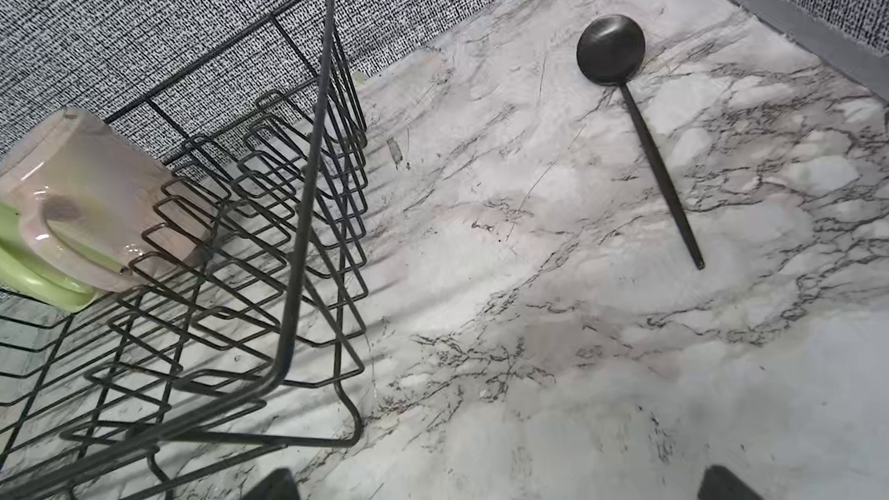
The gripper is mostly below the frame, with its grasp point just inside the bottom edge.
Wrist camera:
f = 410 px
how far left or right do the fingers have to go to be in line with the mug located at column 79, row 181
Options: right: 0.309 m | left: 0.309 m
left: 0.309 m
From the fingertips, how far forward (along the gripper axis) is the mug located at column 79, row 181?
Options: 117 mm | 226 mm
226 mm
